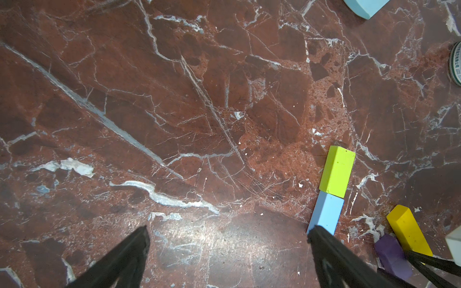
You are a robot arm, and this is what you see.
Can you confirm the purple block at (x=388, y=248) lies to the right of the end effector?
=> Yep.
In the gripper frame, how far must I translate up or down so I'm aligned with the purple block at (x=388, y=248)? (in cm) No need to be exact.
=> Looking through the wrist camera, the vertical separation between the gripper's forward line and the purple block at (x=388, y=248) is 15 cm down.
Still short of the lime green block at (x=341, y=157) after the jaws advance 5.5 cm straight ahead?
=> Yep.
find the forward offset of the purple block at (x=388, y=248) from the fingertips along the gripper's pointing direction
(in cm) No need to be exact.
=> To be level with the purple block at (x=388, y=248), the gripper must still advance 8 cm.
Along the gripper's forward direction, how far do the fingertips have left to the light blue block at (x=329, y=204)? (in cm) No need to be exact.
=> Projected onto the approach axis, the distance from the fingertips to the light blue block at (x=329, y=204) comes to 9 cm.
